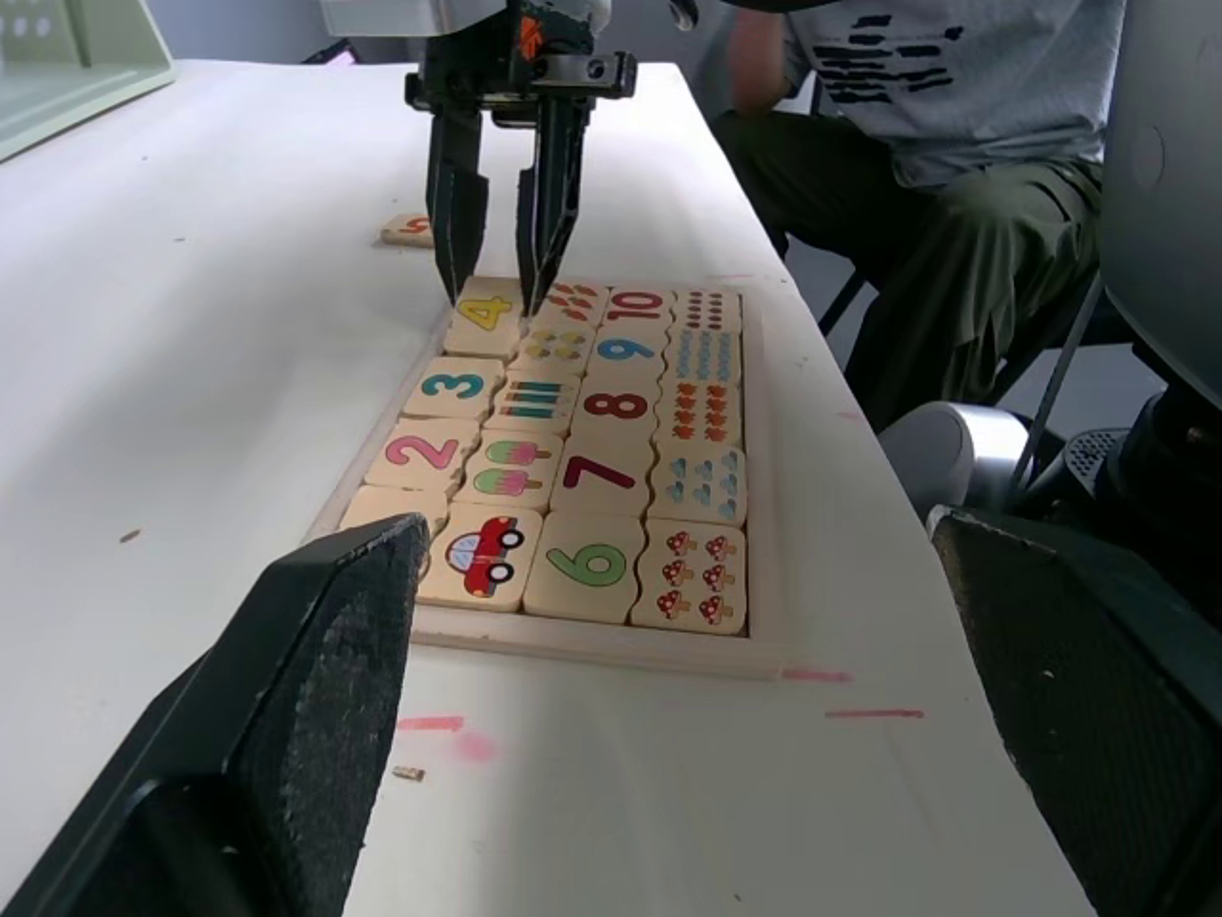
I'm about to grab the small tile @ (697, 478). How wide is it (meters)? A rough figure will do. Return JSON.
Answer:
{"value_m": 0.03}
